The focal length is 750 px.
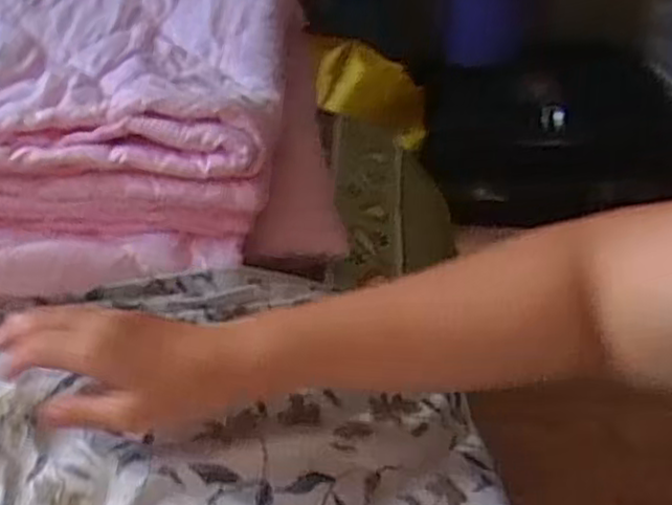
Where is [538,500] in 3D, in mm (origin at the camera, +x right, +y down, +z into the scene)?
(279, 350, 1124)

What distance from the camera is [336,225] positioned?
628 millimetres

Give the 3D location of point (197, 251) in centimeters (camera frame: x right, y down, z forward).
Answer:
(-10.4, 0.0, 55.5)

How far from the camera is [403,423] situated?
1.737 ft

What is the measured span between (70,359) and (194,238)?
16.1cm

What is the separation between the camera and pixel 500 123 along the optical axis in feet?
4.704

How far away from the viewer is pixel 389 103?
1387 mm

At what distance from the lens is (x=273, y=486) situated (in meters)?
0.459

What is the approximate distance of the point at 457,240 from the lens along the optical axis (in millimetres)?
1513

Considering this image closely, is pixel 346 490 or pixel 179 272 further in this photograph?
pixel 179 272

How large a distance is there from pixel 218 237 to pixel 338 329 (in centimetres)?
15.8

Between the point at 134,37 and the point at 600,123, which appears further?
the point at 600,123

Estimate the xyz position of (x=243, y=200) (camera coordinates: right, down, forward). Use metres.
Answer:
(-0.069, -0.038, 0.545)

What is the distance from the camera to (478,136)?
4.700 feet

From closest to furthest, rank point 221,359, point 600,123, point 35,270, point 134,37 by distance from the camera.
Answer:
point 221,359 → point 35,270 → point 134,37 → point 600,123

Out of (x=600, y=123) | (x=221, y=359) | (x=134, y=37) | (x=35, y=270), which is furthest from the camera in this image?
(x=600, y=123)

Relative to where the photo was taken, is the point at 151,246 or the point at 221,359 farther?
the point at 151,246

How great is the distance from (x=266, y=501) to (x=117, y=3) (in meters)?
0.510

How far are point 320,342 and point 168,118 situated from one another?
8.23 inches

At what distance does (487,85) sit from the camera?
1557 mm

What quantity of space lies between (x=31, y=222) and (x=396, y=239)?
0.327 m

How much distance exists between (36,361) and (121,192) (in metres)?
0.155

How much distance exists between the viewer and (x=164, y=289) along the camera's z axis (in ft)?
1.760
